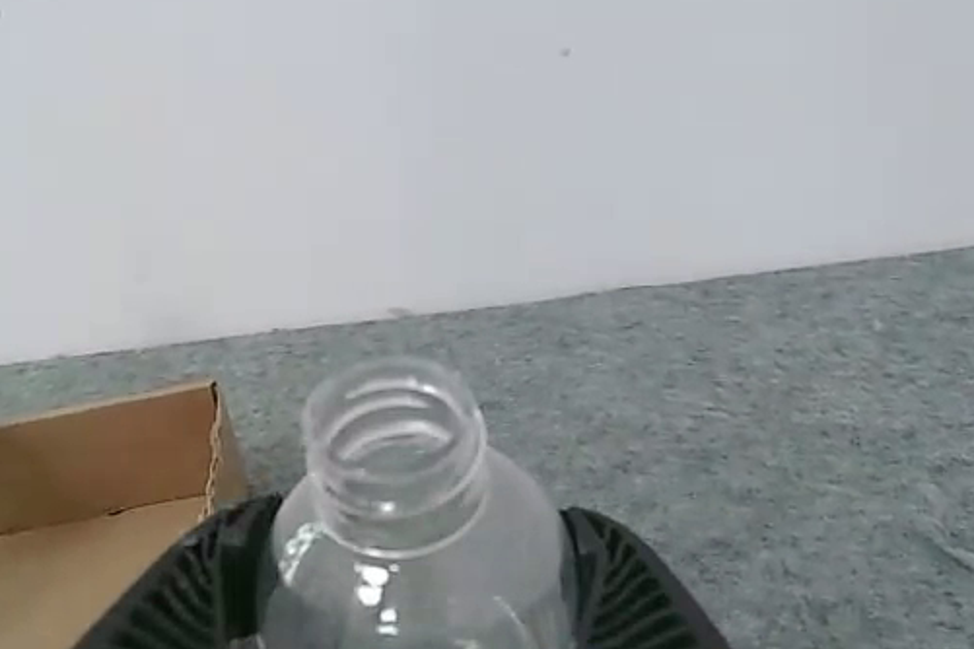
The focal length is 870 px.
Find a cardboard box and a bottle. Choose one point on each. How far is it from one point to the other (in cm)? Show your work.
Cardboard box: at (67, 500), depth ~ 36.0 cm
Bottle: at (417, 607), depth ~ 10.9 cm
Offset in the image plane ~ 15.6 cm
Depth offset = 36.0 - 10.9 = 25.1 cm
Straight-line distance = sqrt(offset in the image plane**2 + depth offset**2) = sqrt(15.6**2 + 25.1**2) = 29.6 cm
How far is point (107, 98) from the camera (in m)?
0.433
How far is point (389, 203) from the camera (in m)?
0.462
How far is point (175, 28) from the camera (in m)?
0.417
